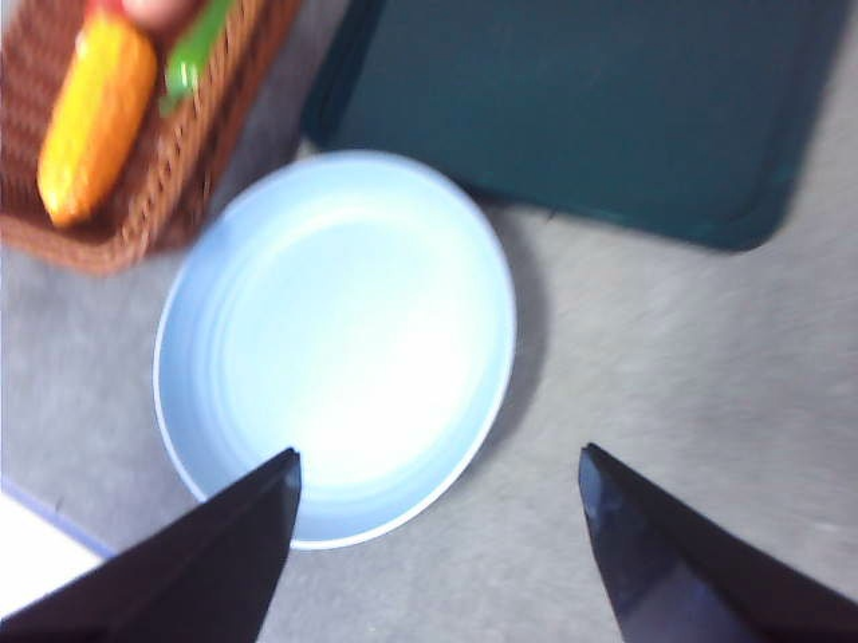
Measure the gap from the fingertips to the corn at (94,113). 367 mm.
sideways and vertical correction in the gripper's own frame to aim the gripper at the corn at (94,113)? Left: 214 mm / up: 55 mm.
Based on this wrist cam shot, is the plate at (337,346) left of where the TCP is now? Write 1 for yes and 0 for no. 1
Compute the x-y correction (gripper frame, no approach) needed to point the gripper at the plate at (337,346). Left: 56 mm / down: 58 mm.
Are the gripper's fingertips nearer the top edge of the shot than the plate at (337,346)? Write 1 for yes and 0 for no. 0.
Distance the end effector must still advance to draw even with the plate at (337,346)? 193 mm.
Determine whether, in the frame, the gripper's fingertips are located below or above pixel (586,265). Below.
